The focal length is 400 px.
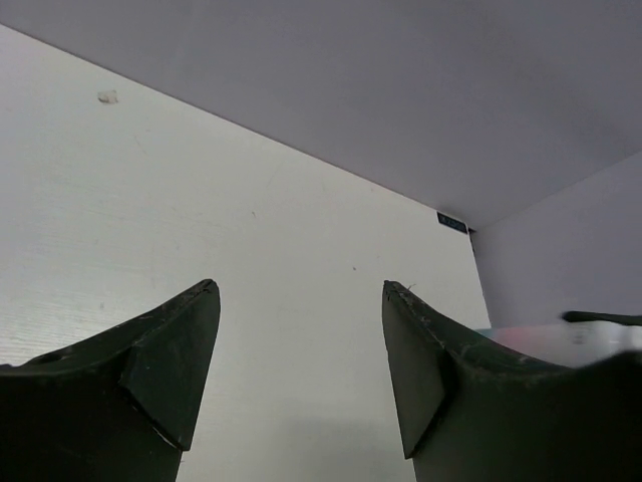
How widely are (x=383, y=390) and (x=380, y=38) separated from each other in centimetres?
53.0

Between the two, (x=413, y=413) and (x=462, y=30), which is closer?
(x=413, y=413)

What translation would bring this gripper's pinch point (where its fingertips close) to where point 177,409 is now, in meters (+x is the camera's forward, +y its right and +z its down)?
(-0.044, -0.031, 0.028)

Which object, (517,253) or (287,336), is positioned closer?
(287,336)

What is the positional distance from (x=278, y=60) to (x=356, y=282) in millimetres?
380

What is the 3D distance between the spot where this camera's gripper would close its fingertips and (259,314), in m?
0.426

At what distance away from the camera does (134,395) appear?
8.2 cm

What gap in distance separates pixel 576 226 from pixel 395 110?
49.2 cm

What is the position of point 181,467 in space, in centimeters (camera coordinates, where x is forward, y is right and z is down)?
(10.9, -3.7, 6.2)

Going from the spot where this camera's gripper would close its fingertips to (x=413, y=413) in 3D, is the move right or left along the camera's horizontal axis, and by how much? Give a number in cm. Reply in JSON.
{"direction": "right", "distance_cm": 3.1}

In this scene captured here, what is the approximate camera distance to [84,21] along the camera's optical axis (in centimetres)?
51.6

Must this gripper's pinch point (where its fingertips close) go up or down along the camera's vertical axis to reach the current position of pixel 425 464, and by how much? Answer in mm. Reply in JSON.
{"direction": "down", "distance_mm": 34}

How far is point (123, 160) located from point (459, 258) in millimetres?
727

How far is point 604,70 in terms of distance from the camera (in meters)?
0.604

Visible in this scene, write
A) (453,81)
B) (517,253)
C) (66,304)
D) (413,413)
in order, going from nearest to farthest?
(413,413), (66,304), (453,81), (517,253)

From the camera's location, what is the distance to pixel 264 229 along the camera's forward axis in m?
0.626

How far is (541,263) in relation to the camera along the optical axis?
0.878m

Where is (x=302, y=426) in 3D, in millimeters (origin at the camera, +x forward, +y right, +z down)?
(528, -15, 244)

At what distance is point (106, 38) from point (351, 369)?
59.4 centimetres

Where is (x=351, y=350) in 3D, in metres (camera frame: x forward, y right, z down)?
(0.628, 0.061, 0.169)

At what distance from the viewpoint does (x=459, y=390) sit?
0.068 metres

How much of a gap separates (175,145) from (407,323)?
1.868 ft

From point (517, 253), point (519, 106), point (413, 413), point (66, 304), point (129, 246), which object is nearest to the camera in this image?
point (413, 413)

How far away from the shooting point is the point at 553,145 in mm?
752

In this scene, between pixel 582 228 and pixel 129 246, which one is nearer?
pixel 129 246

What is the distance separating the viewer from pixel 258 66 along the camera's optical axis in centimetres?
58.5

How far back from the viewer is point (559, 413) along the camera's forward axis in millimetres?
46
